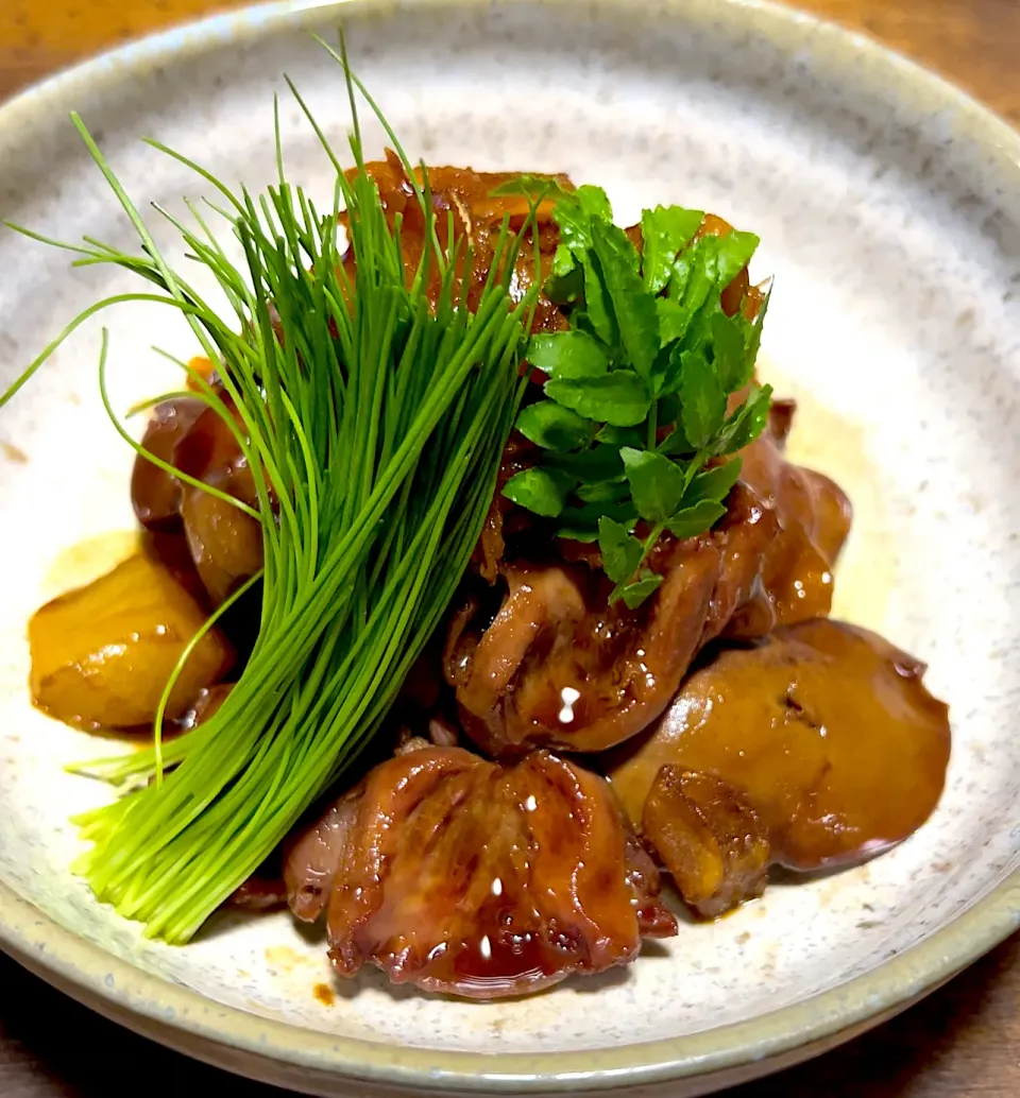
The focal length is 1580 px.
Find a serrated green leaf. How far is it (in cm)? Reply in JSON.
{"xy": [627, 295], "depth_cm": 20.0}
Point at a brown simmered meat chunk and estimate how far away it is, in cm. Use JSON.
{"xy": [476, 876], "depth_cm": 20.7}
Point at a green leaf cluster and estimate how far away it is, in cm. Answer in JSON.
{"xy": [639, 383], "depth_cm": 20.1}
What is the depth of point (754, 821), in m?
0.216
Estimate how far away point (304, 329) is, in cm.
20.2
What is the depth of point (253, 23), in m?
0.273
